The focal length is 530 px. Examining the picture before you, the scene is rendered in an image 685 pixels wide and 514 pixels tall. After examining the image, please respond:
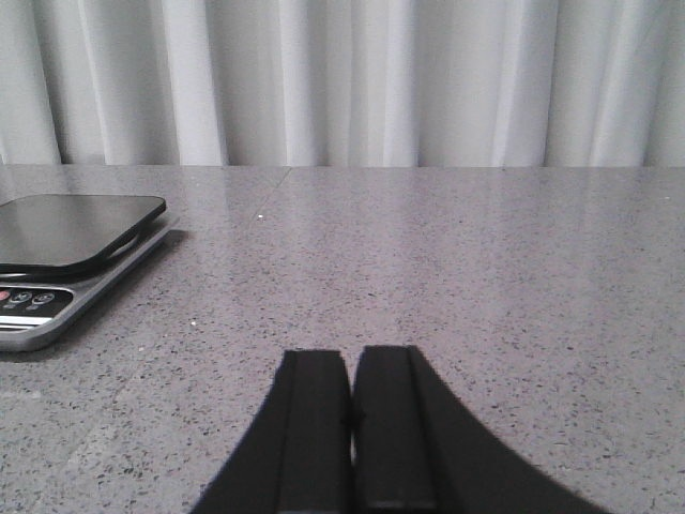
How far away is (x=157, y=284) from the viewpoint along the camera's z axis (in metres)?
0.386

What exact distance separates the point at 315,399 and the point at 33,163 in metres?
0.796

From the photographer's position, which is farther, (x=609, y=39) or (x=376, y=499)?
(x=609, y=39)

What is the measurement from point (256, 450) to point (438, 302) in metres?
0.290

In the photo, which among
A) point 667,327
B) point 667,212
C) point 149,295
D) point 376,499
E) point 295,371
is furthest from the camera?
point 667,212

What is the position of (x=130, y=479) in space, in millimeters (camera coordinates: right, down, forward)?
(-87, 97, 220)

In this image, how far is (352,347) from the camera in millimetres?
306

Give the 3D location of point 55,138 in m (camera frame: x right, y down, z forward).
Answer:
(-0.396, -0.147, 0.741)

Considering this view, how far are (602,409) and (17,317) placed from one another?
1.034 feet

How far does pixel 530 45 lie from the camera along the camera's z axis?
24.80 inches

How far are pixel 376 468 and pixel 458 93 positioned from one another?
656 millimetres

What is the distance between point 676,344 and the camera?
304 mm

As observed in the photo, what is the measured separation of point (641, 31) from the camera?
612 millimetres

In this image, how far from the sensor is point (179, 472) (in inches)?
8.79

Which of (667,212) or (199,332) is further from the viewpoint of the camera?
(667,212)

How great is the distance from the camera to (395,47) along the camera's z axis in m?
0.644

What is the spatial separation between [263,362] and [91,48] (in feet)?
1.829

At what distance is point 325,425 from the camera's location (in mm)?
81

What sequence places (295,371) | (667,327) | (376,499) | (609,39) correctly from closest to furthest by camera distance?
1. (376,499)
2. (295,371)
3. (667,327)
4. (609,39)

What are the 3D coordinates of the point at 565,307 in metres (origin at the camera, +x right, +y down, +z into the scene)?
(0.147, 0.041, 0.344)

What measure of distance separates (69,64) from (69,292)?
0.506m

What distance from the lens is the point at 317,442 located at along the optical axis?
7.7cm

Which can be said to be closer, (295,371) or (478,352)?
(295,371)
